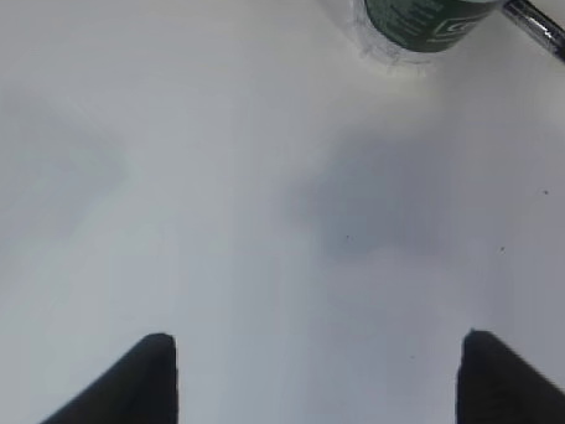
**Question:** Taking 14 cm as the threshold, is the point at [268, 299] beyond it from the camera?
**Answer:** Yes.

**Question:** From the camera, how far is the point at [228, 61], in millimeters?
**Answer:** About 309 mm.

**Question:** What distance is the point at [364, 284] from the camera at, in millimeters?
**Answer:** About 306 mm.

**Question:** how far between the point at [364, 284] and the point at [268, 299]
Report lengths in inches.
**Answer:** About 2.0 in.

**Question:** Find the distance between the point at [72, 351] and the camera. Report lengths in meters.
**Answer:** About 0.284 m.

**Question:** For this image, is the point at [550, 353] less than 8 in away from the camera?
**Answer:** No.

